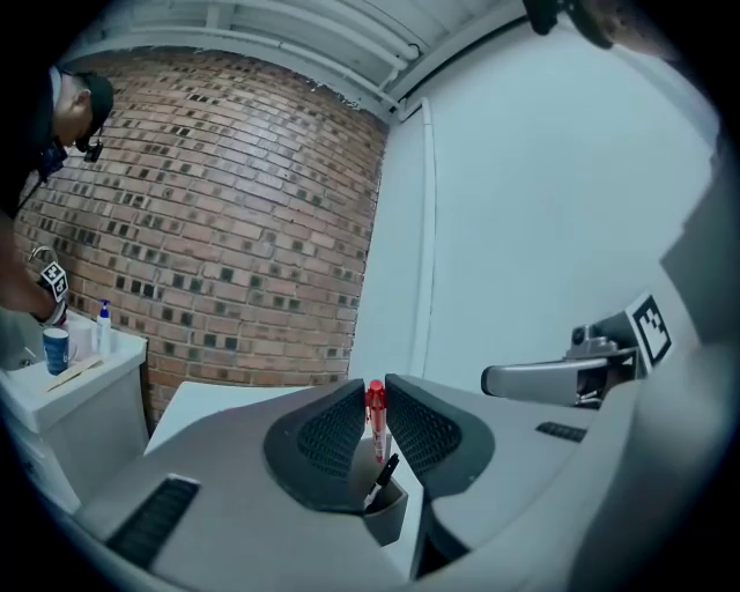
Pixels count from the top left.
### Distance of the surface at (443, 250) relative to the surface at (420, 328) (millimeters)? Return JSON.
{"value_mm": 254}

### Could you work out the distance between the surface at (448, 156) and the surface at (531, 331) (millimeters)? Return JSON.
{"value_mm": 686}

### camera distance: the surface at (289, 333) less than the surface at (424, 317)? Return JSON.
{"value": false}

### Does the surface at (443, 250) appear deeper in the image than the surface at (382, 296)? Return JSON.
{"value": false}

### Please tell me whether the surface at (448, 156) or the surface at (531, 331) is farther from the camera. Return JSON.
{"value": "surface at (448, 156)"}

### Looking at this photo, what's the depth of the surface at (420, 328) (millimeters)? Return JSON.
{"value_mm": 491}

